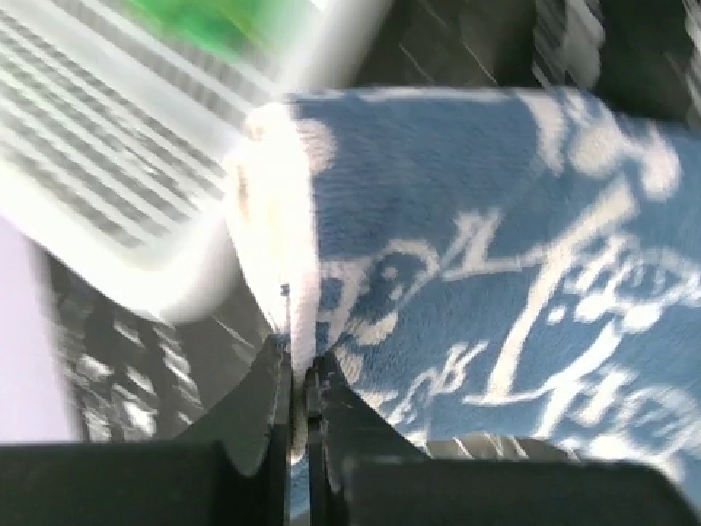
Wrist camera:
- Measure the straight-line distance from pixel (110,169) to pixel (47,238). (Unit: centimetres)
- ~5.1 cm
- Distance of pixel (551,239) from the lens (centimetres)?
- ~17.5 cm
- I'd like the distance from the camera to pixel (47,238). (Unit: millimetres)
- ~222 mm
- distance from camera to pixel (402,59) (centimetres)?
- ~25.6 cm
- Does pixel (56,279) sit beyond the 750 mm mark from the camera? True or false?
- false
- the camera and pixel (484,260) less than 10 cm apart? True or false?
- false
